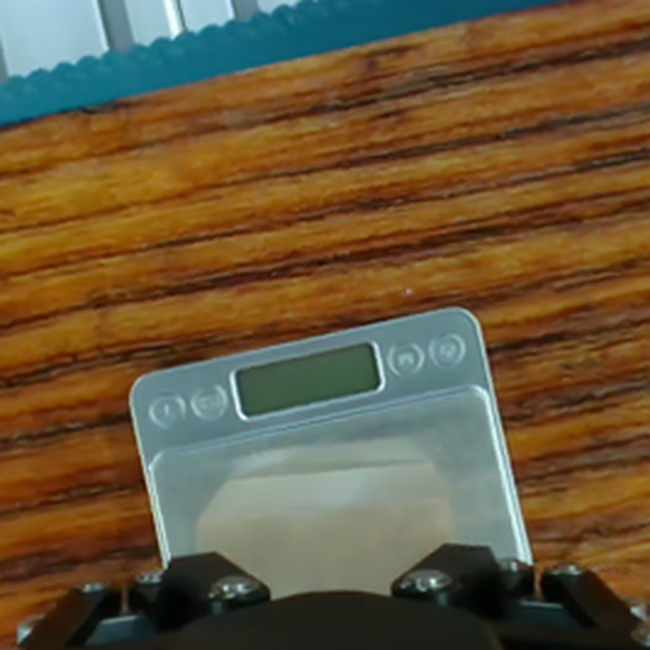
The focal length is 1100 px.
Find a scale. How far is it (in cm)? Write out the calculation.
Pixel: (320, 441)
Edges: (154, 507), (499, 432)
Span in the image = √((499 - 154)² + (507 - 432)²) = 353 px
Real span ≈ 10.3 cm
Depth = focal length × real span / span in the image = 1100 × 10.3 / 353 = 32.1 cm
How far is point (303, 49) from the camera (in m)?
0.335
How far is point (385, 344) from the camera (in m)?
0.322
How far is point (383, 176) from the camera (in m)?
0.333
